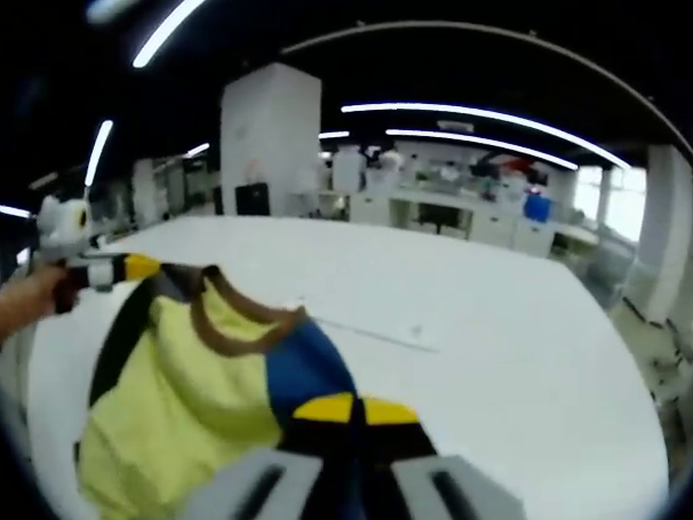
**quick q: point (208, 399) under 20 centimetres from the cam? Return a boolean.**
true

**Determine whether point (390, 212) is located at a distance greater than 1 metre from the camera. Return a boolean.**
true

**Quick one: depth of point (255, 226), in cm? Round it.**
~97 centimetres

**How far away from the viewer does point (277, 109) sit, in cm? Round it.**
~244 centimetres

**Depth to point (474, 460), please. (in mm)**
~135 millimetres

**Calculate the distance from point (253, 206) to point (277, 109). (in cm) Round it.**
~127 centimetres

